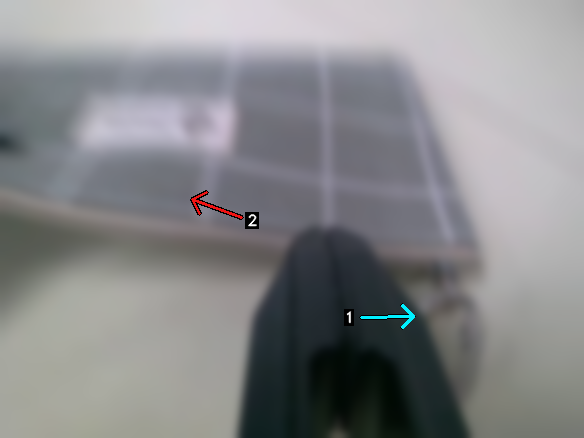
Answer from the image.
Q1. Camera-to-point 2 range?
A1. 110 millimeters.

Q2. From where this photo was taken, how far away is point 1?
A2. It's 64 millimeters away.

